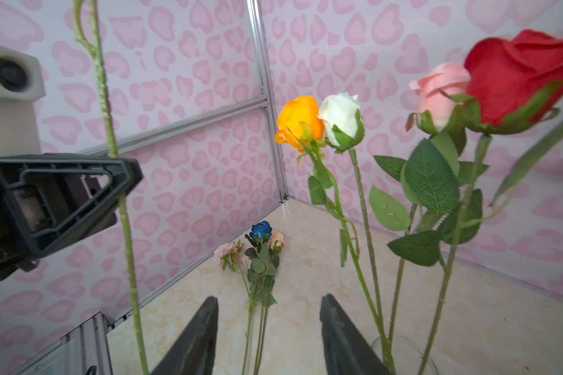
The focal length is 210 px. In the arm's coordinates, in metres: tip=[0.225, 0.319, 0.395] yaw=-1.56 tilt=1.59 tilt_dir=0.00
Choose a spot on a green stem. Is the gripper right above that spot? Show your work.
Green stem: pixel (486, 139)
Spot straight below the gripper: below the picture
Gap right in the picture ~ 0.165 m
Gap up in the picture ~ 0.085 m
Picture right, in the arm's axes = (cos(yaw), sin(yaw)) = (cos(-1.56), sin(-1.56)) = (0.011, -1.000)
Picture up, in the arm's axes = (-sin(yaw), cos(yaw)) = (1.000, 0.011)
Move = gap right * picture right + gap up * picture up = 0.165 * (0.011, -1.000) + 0.085 * (1.000, 0.011) = (0.087, -0.164) m
New position = tip + move = (0.225, 0.319) + (0.087, -0.164) = (0.312, 0.155) m
Length of the move = sqrt(0.087**2 + (-0.164)**2) = 0.186 m
Lined up (within 0.02 m)? 0.186 >= 0.02, so no
